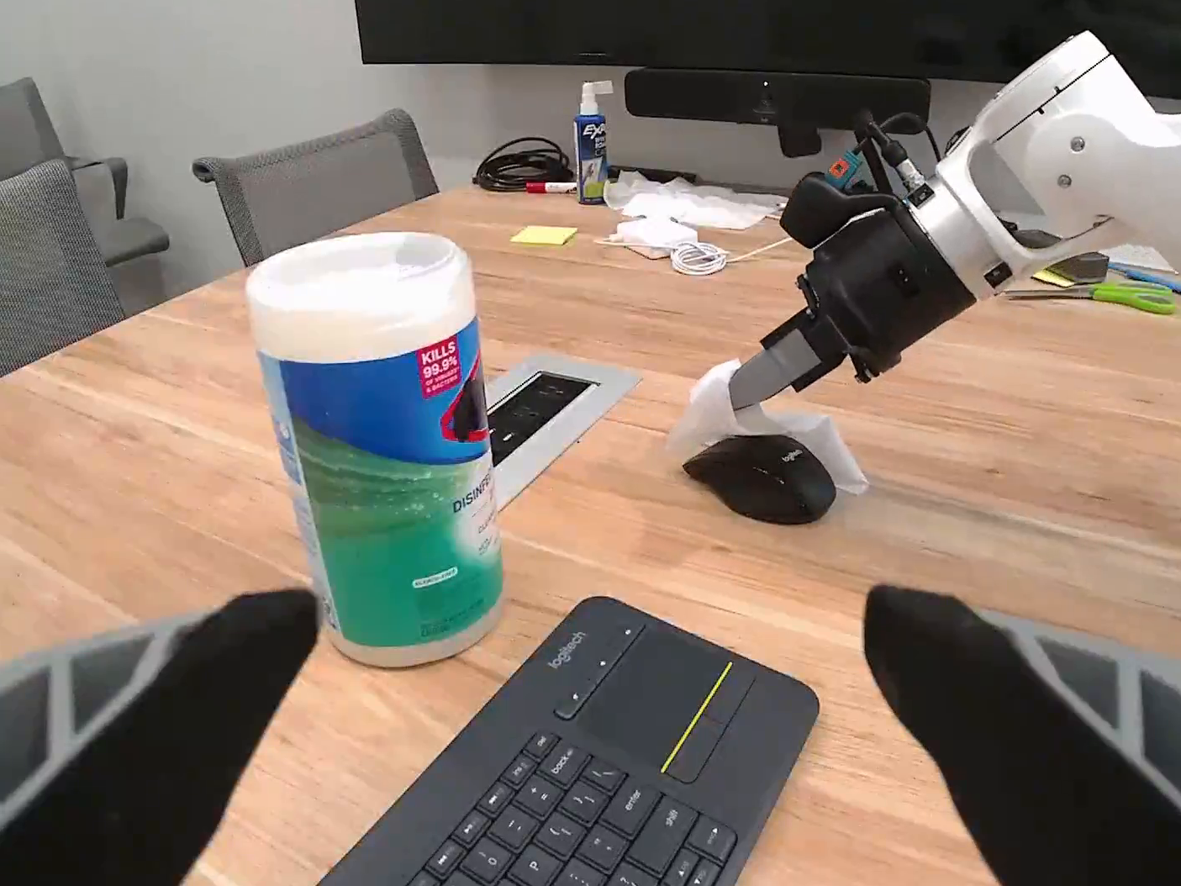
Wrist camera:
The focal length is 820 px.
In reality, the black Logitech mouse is 8.1 centimeters wide.
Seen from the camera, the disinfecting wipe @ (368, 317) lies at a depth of 34.6 centimeters.
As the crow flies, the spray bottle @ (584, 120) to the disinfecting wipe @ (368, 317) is 100.6 centimeters.
